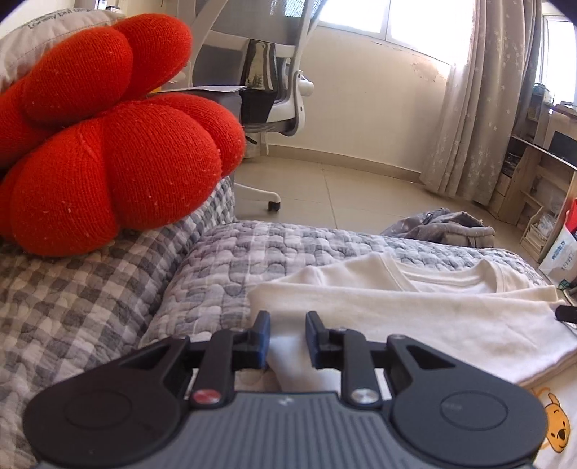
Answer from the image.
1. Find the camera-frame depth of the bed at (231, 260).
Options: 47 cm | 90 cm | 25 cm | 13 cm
25 cm
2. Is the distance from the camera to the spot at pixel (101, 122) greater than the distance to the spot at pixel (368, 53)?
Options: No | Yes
No
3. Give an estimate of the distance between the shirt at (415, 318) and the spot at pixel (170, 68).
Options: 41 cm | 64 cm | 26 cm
41 cm
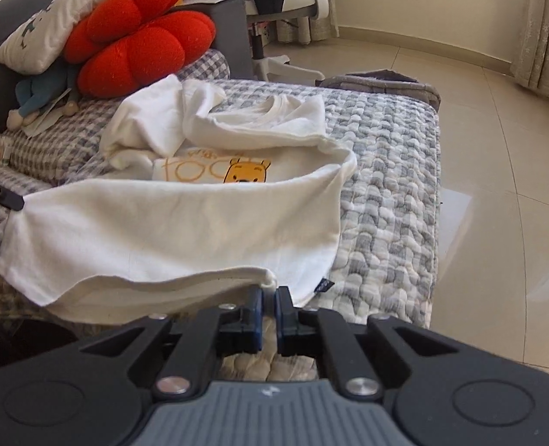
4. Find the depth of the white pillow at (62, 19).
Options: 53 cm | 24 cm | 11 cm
53 cm
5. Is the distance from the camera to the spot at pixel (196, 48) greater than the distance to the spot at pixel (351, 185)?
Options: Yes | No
Yes
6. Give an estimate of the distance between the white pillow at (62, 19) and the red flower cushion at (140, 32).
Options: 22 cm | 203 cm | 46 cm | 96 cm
22 cm
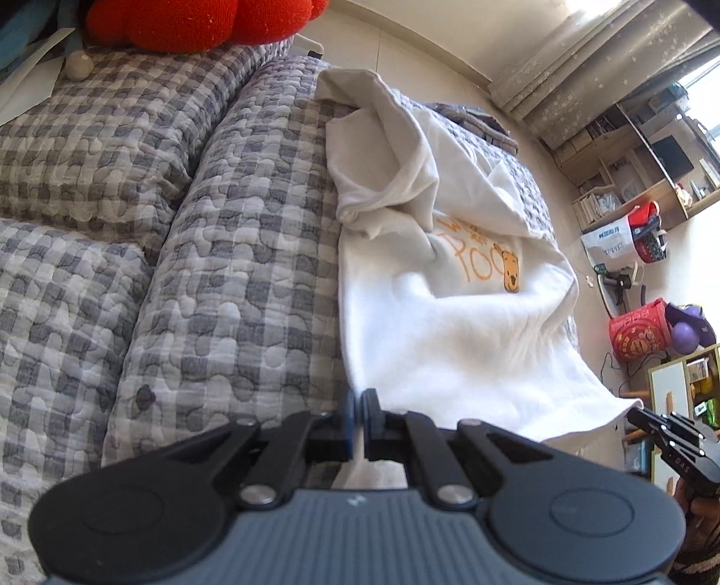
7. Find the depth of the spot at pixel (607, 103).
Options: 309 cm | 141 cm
141 cm
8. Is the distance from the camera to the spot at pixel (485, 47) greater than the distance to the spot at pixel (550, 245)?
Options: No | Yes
Yes
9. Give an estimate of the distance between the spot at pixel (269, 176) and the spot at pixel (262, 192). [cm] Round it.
2 cm
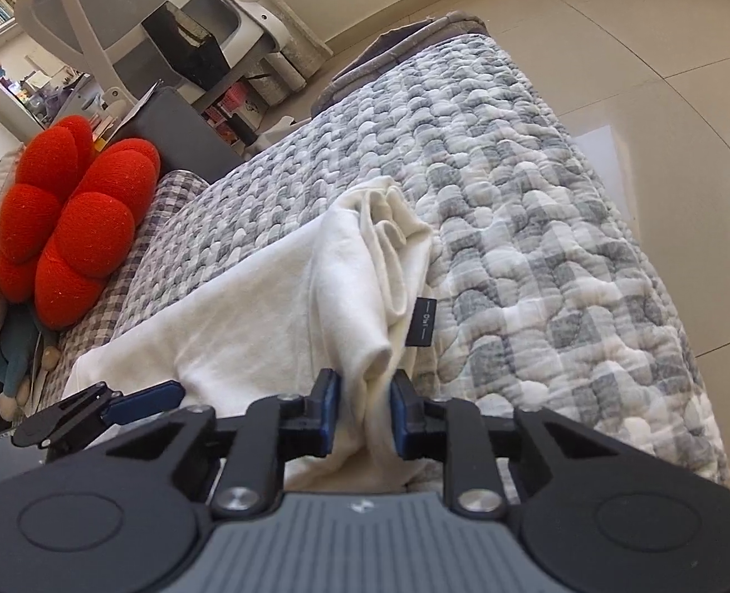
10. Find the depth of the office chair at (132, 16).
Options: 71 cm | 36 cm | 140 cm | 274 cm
71 cm
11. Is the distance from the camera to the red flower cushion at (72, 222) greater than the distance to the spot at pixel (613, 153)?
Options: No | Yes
No
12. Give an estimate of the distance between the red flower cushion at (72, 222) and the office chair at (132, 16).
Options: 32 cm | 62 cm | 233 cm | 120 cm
62 cm
